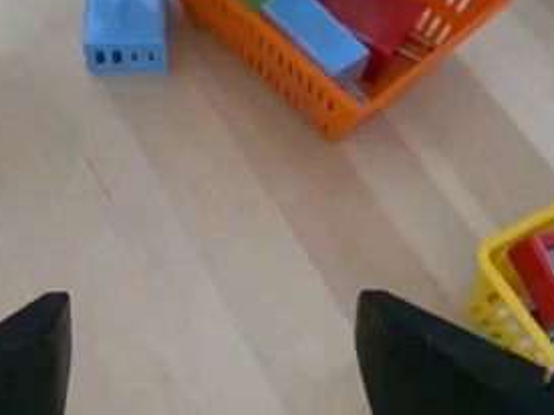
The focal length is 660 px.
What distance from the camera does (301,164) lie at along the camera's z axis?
0.355 metres

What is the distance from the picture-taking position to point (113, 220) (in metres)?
0.325

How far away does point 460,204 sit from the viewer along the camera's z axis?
0.358 meters

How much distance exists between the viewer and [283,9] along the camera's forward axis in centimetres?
33.7

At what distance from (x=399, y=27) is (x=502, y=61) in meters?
0.075

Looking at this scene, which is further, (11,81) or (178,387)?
(11,81)

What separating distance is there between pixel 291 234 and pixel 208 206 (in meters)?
0.044

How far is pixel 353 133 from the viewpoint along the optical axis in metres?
0.367

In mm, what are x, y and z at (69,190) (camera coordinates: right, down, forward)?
(-108, -9, 329)

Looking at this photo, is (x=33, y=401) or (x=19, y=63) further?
(x=19, y=63)

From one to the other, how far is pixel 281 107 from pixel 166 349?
14.8 cm

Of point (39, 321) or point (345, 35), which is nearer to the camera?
point (39, 321)

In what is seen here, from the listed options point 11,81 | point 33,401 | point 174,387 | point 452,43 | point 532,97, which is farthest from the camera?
point 532,97

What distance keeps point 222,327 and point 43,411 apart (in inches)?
9.08

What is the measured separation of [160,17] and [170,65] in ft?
0.099

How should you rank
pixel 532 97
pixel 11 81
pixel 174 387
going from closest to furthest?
1. pixel 174 387
2. pixel 11 81
3. pixel 532 97

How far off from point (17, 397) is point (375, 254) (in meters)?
0.277

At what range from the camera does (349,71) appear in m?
0.332

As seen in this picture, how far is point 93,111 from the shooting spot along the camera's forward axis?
0.350 m

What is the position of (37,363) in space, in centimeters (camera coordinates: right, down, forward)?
(-3.1, 2.0, 8.0)

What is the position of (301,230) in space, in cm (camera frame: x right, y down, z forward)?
(1.1, 1.2, 33.9)

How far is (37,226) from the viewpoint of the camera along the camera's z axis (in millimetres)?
317

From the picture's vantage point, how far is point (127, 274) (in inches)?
12.40
